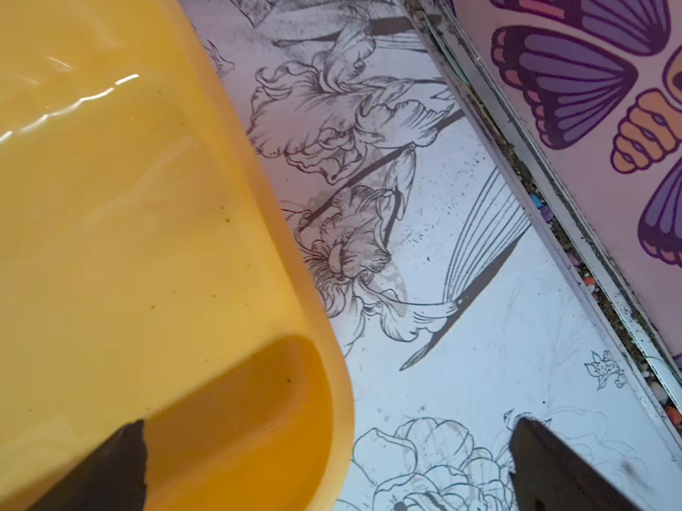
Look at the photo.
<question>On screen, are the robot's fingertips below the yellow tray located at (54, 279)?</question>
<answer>yes</answer>
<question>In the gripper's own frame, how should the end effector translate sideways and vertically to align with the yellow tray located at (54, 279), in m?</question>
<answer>left by 0.154 and down by 0.030</answer>
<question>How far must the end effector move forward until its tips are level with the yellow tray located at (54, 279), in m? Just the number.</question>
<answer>0.114</answer>
